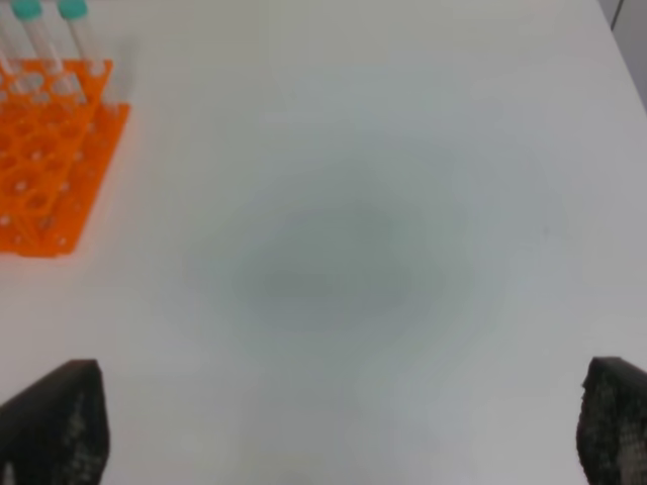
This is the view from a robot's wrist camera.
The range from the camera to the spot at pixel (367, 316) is 42 cm.
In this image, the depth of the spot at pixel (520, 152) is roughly 51 cm.
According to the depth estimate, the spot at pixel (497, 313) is 42 cm from the camera.
